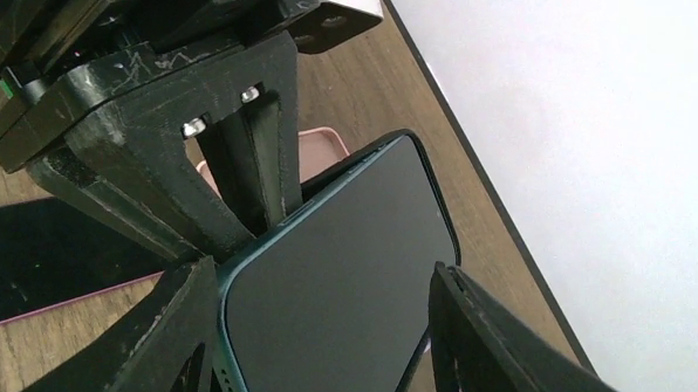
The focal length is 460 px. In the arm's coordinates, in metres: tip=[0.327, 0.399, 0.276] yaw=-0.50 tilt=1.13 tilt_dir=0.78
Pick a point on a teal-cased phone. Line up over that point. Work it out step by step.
Teal-cased phone: at (330, 279)
Spot straight below the gripper: (278, 318)
Offset right in the picture ≈ 0.021 m
Offset up in the picture ≈ 0.015 m
Picture right, in the arm's axes = (cos(yaw), sin(yaw)) = (cos(-0.50), sin(-0.50)) = (0.878, -0.479)
Picture up, in the arm's axes = (-sin(yaw), cos(yaw)) = (0.479, 0.878)
Move = offset right × picture right + offset up × picture up = 0.021 × (0.878, -0.479) + 0.015 × (0.479, 0.878) = (0.026, 0.003) m
New position = tip + move = (0.327, 0.399) + (0.026, 0.003) = (0.353, 0.402) m
Length of the move = √(0.026² + 0.003²) = 0.026 m
Lined up already (within 0.02 m)? 0.026 ≥ 0.02, so no
